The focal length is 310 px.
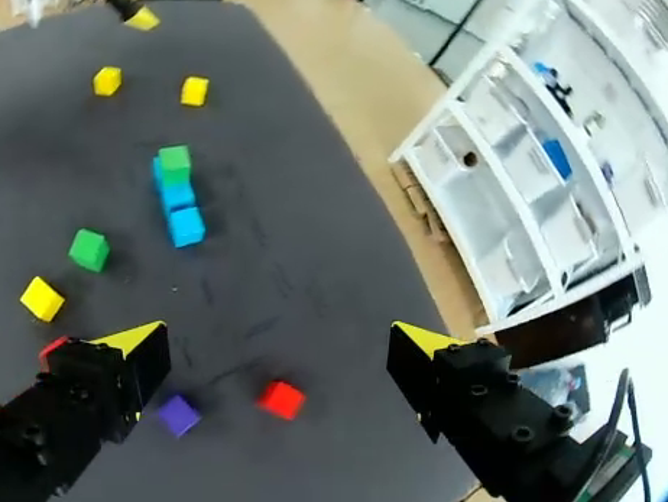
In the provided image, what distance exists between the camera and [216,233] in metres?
0.332

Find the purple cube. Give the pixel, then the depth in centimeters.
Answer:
(177,415), 22.7 centimeters

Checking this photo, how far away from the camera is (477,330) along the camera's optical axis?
150.6 cm

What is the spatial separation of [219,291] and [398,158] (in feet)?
5.139

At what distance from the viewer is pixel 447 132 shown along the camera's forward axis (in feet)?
4.664

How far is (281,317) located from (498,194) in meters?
1.733

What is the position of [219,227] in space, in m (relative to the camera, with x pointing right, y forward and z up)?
(-0.132, 0.336, 0.026)

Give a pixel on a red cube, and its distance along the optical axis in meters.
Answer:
[281, 397], 0.269 meters

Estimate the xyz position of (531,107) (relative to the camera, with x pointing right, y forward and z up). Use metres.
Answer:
(1.116, 1.282, 0.727)

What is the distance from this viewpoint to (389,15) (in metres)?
2.714

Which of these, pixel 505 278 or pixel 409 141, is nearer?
pixel 505 278

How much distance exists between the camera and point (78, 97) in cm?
29.4

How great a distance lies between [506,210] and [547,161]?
2.125 feet

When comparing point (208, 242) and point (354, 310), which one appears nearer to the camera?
point (208, 242)

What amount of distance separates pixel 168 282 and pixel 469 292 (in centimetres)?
162.2

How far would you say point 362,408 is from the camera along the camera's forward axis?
333 mm

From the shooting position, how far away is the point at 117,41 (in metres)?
0.361

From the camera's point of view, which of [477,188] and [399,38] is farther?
[399,38]

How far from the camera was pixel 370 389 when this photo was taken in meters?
0.347
